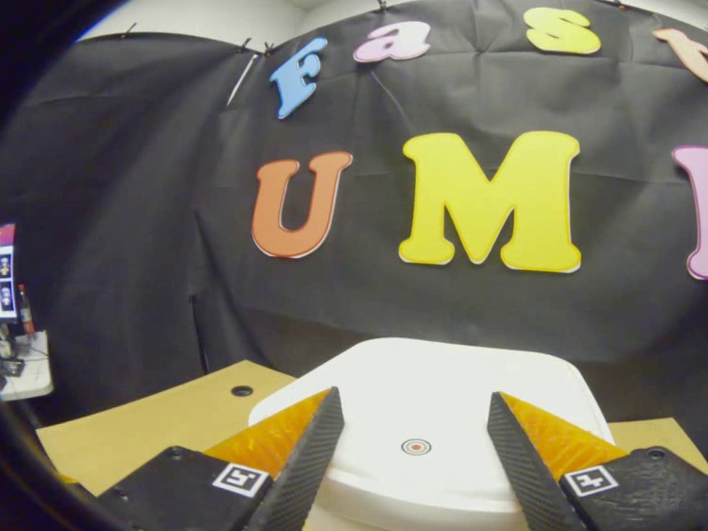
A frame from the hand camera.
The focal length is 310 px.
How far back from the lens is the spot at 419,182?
58.2 cm.
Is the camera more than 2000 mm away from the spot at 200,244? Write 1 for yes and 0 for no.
0
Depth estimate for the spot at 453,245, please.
54.7 cm.
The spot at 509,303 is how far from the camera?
48.2 cm.
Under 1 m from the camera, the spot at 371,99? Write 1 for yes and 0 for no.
1
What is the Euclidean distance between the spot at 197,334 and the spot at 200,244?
35.1 cm.
